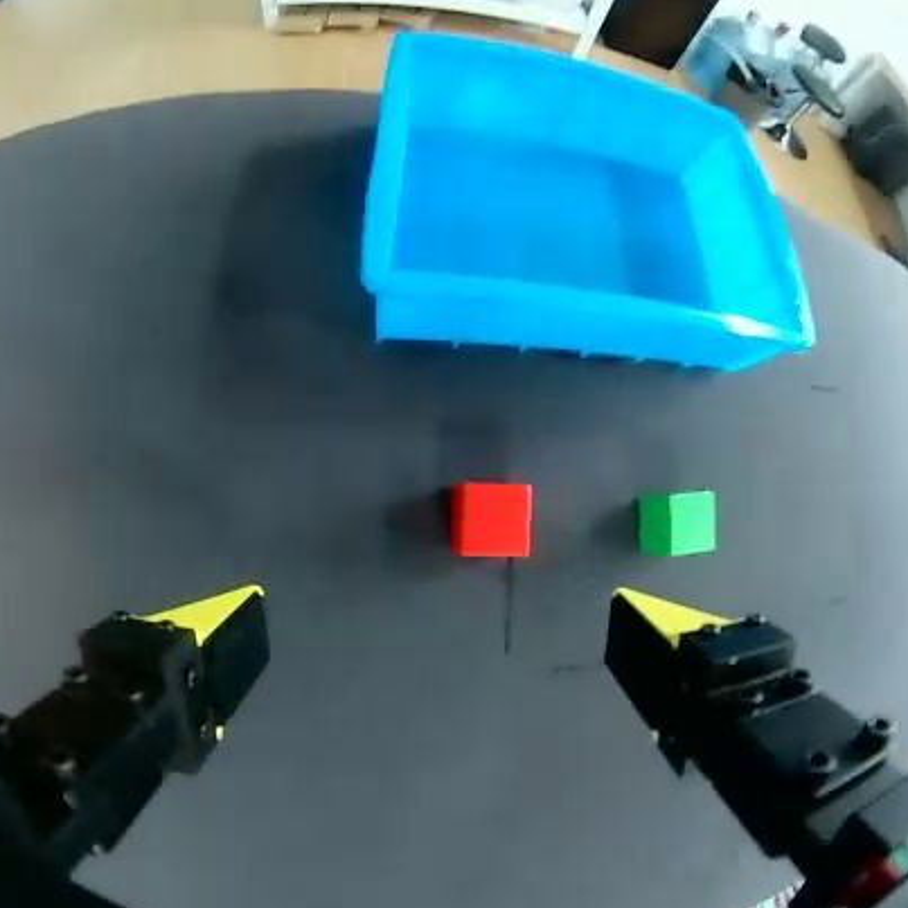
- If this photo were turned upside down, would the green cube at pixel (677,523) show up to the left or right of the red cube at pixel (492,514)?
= left
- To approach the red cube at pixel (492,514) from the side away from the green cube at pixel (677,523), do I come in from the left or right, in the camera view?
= left
